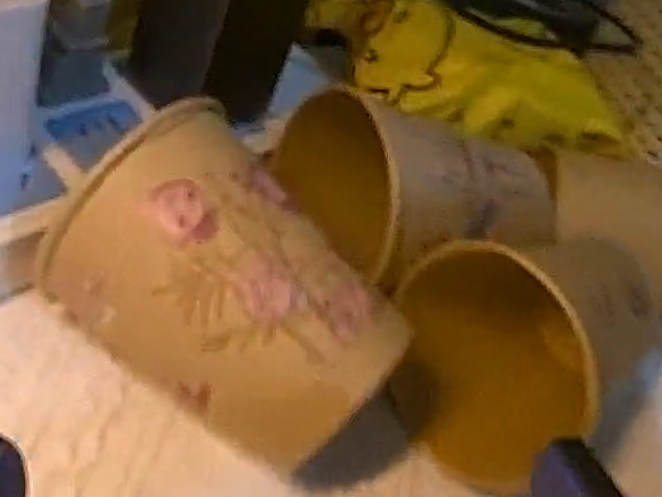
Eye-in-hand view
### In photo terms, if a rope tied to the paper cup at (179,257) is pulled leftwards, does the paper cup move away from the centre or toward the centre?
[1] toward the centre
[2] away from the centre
[2]

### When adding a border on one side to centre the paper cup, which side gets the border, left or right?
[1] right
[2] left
[2]

